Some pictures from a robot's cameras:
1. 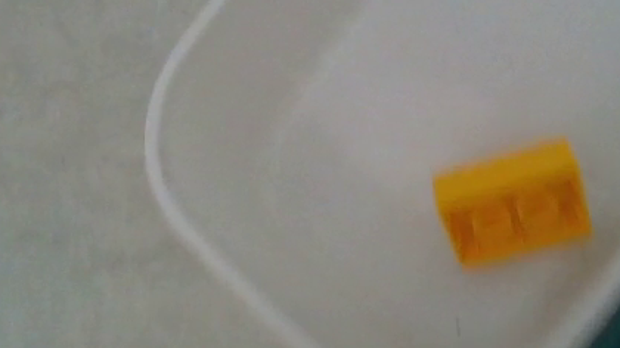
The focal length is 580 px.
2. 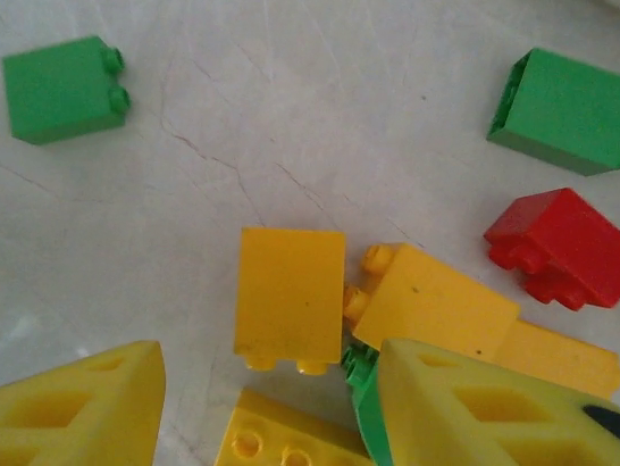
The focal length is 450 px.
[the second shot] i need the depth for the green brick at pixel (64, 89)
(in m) 0.162
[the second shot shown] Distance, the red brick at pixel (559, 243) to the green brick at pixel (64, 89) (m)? 0.171
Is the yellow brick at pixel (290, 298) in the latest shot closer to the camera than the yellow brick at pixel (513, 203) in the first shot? yes
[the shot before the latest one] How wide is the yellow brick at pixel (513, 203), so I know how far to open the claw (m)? 0.047
